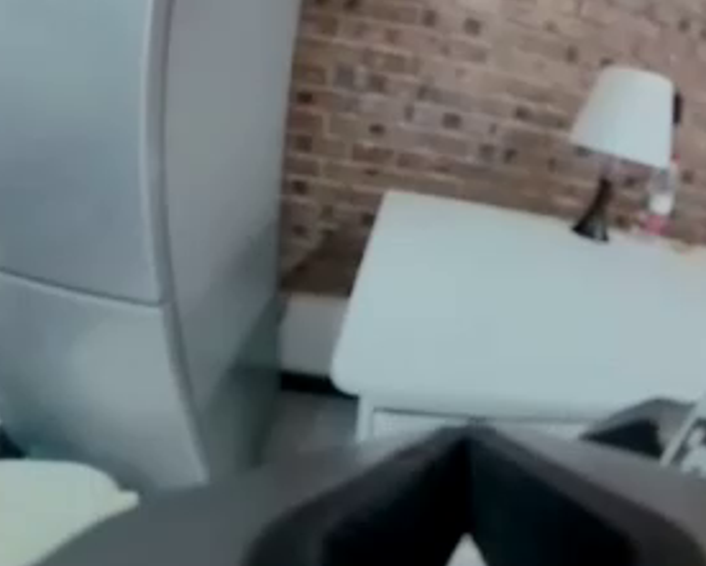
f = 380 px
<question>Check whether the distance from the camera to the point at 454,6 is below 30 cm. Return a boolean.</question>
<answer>false</answer>
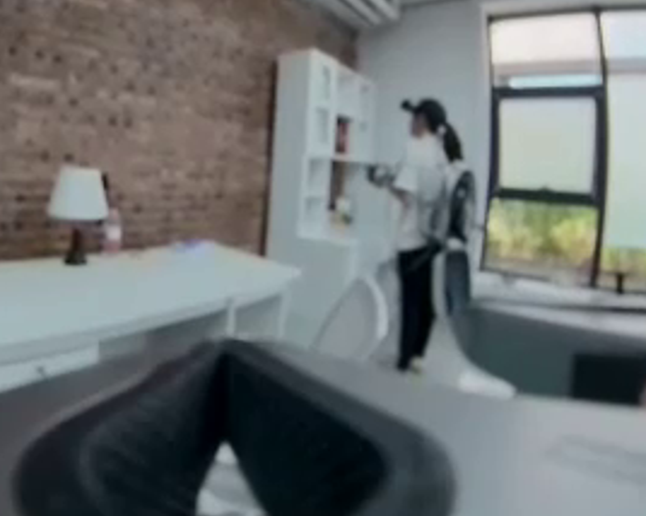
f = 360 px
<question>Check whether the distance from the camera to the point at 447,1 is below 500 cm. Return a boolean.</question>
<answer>true</answer>
